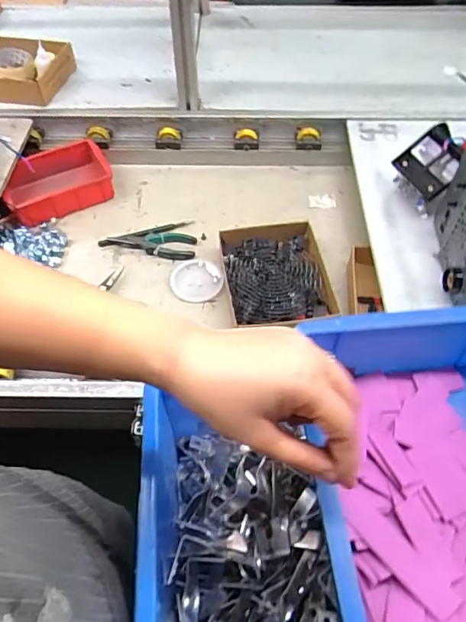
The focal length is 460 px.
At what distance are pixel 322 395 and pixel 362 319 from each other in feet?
0.493

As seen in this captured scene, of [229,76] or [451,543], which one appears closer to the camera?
[451,543]

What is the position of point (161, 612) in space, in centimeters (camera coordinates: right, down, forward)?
(-6.3, 26.4, 40.2)

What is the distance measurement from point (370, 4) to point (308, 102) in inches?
21.28

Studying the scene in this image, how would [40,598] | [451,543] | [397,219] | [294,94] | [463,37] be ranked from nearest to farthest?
[40,598]
[451,543]
[397,219]
[294,94]
[463,37]

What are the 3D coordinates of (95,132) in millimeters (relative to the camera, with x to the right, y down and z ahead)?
(-281, -366, 940)

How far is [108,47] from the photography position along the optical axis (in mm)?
1150

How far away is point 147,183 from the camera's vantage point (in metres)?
0.940

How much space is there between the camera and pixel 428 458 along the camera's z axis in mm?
379

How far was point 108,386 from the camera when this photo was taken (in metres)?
0.584

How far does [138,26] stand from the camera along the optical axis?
1192 millimetres

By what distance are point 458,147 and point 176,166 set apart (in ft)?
1.751

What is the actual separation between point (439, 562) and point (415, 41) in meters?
1.188

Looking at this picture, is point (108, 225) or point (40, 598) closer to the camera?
point (40, 598)

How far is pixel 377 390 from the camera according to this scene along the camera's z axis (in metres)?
0.418

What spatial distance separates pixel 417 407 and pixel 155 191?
0.705 metres

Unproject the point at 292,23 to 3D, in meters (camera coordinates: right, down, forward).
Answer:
(0.154, -0.739, 1.178)

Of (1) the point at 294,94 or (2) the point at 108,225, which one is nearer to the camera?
(2) the point at 108,225

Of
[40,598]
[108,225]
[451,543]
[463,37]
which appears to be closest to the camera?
[40,598]

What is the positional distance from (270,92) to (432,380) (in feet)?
2.597

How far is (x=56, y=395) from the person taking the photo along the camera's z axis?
0.580 meters

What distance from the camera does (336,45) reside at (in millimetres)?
1112

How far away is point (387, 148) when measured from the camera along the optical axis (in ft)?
2.957
